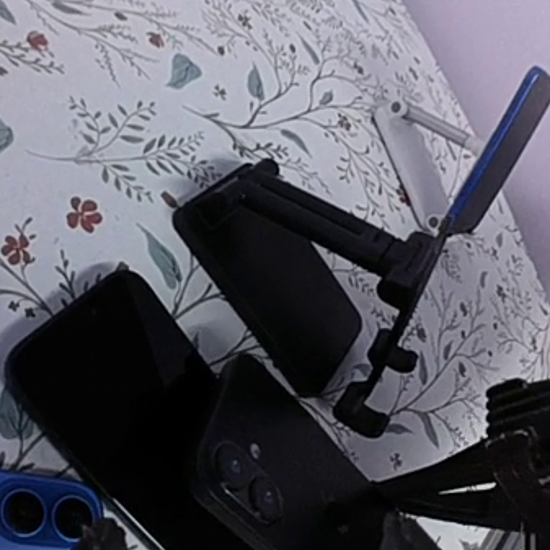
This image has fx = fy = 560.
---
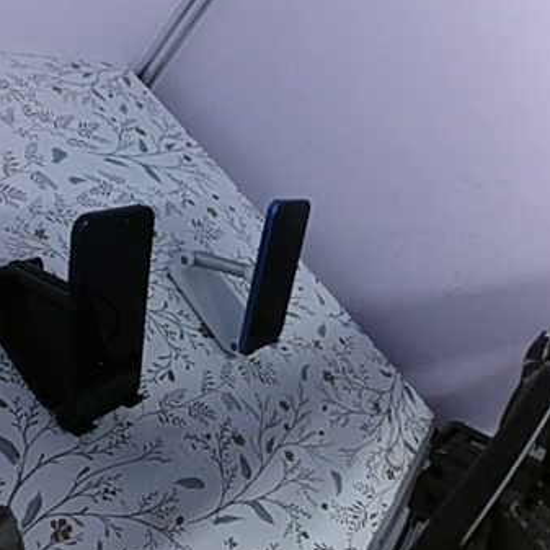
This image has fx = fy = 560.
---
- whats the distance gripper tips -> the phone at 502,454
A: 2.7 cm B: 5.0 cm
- B
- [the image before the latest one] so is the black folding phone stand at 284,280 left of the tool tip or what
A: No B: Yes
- A
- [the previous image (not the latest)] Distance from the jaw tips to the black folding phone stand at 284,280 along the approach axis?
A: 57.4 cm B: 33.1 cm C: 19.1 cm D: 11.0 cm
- C
